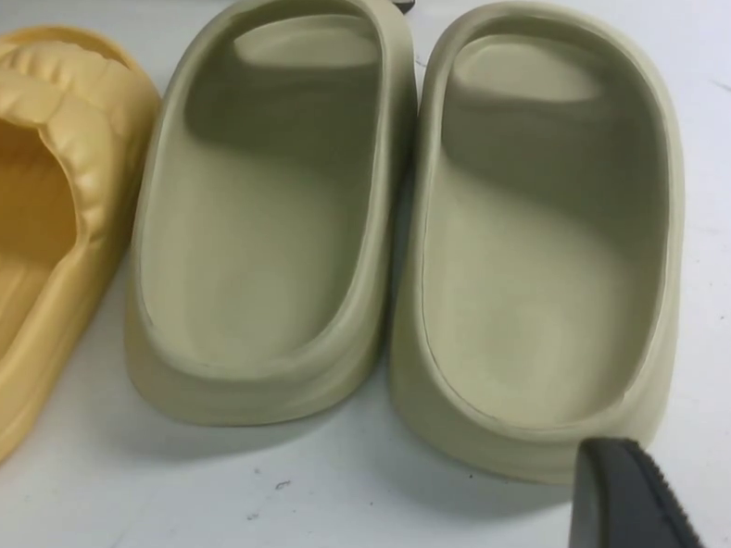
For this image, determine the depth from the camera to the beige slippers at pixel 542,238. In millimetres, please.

288 mm

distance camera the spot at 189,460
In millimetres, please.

262 mm

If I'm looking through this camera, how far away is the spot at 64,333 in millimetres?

274 mm

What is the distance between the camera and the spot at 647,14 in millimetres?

444 mm

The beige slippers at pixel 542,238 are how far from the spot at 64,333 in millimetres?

163 mm

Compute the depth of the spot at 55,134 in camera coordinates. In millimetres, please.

283 mm

